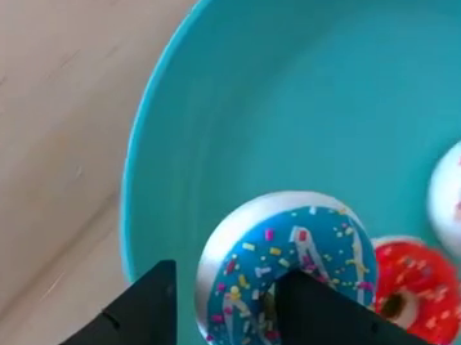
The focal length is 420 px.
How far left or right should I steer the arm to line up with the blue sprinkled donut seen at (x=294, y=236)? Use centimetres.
1.4 cm to the right, approximately.
